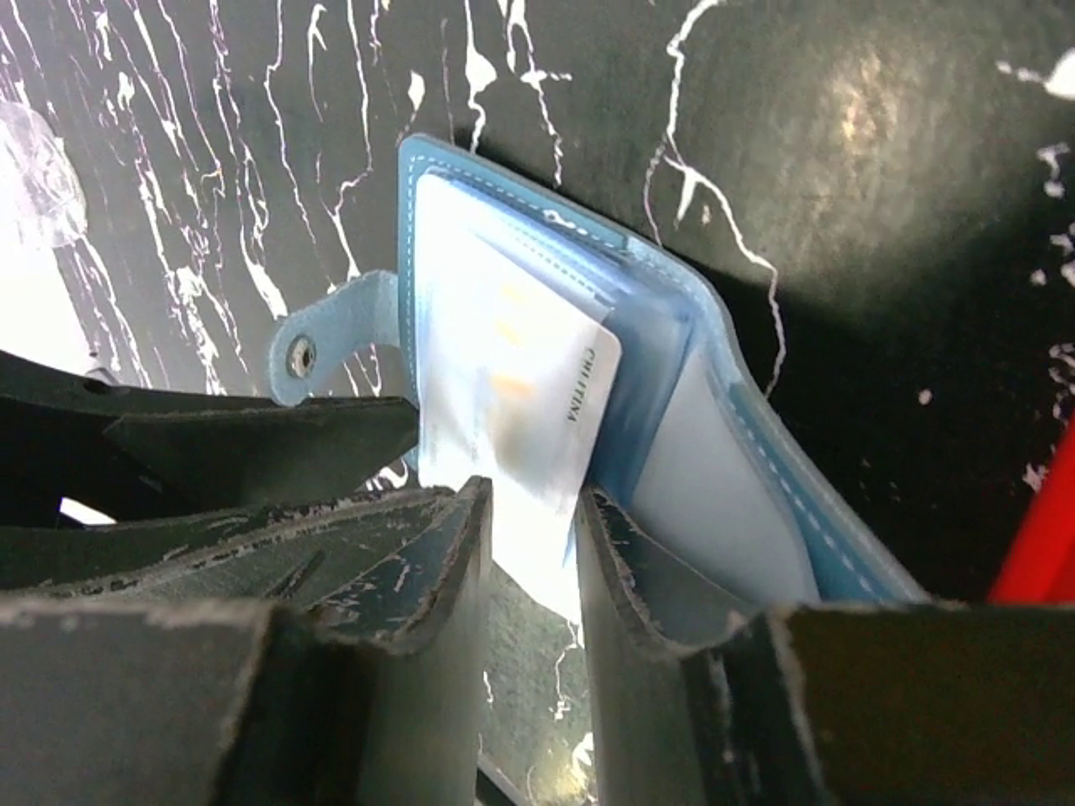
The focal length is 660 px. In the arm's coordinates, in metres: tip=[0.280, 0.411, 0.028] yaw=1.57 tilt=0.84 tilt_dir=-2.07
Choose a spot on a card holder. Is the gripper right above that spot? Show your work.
Card holder: pixel (739, 471)
Going straight down, the gripper lands at: (538, 494)
Gap right in the image ≈ 0.047 m
Gap up in the image ≈ 0.028 m
Image right, in the arm's axes = (cos(yaw), sin(yaw)) = (cos(1.57), sin(1.57)) = (0.001, 1.000)
Image up, in the arm's axes = (-sin(yaw), cos(yaw)) = (-1.000, 0.001)
Move = gap right × image right + gap up × image up = 0.047 × (0.001, 1.000) + 0.028 × (-1.000, 0.001) = (-0.028, 0.047) m
Target = tip + move = (0.280, 0.411) + (-0.028, 0.047) = (0.252, 0.458) m
Distance to move = √((-0.028)² + 0.047²) = 0.055 m
Lined up (within 0.02 m)? 0.055 ≥ 0.02, so no
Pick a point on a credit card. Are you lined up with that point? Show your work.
Credit card: pixel (504, 370)
Going straight down, the gripper lands at: (538, 494)
Gap right in the image ≈ -0.009 m
Gap up in the image ≈ 0.029 m
Image right, in the arm's axes = (cos(yaw), sin(yaw)) = (cos(1.57), sin(1.57)) = (0.001, 1.000)
Image up, in the arm's axes = (-sin(yaw), cos(yaw)) = (-1.000, 0.001)
Move = gap right × image right + gap up × image up = -0.009 × (0.001, 1.000) + 0.029 × (-1.000, 0.001) = (-0.029, -0.009) m
Target = tip + move = (0.280, 0.411) + (-0.029, -0.009) = (0.251, 0.402) m
Distance to move = √((-0.029)² + (-0.009)²) = 0.030 m
Lined up (within 0.02 m)? 0.030 ≥ 0.02, so no
